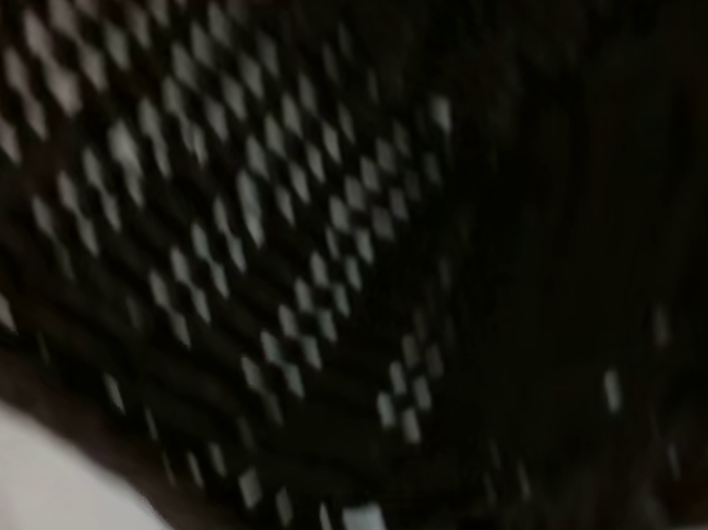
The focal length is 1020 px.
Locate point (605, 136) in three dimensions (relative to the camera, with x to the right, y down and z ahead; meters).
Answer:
(0.052, -0.026, 0.210)

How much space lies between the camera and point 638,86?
0.201 m

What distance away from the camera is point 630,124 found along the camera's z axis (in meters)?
0.207

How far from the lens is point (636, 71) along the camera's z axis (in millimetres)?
200

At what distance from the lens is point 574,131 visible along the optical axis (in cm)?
21.0

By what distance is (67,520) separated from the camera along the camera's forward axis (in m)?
0.452

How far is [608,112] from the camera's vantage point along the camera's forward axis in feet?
0.679

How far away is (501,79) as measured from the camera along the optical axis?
211mm

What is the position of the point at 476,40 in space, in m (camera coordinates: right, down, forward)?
(0.025, -0.046, 0.210)

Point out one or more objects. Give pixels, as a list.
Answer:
- dark weave (275, 236)

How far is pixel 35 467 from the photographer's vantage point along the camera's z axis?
43.3cm
